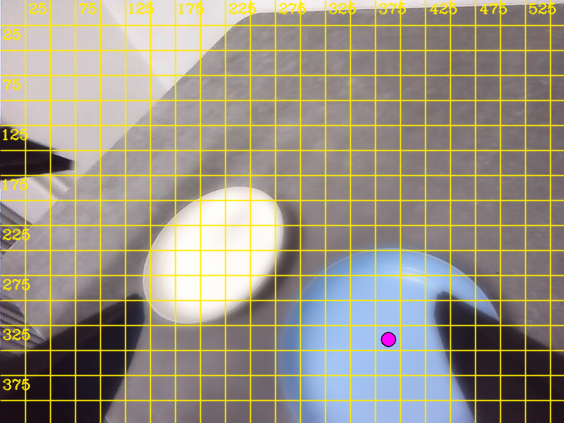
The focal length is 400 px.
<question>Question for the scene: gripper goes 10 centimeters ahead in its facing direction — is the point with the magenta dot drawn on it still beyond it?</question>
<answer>Yes</answer>
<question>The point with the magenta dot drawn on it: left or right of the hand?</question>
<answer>Right</answer>
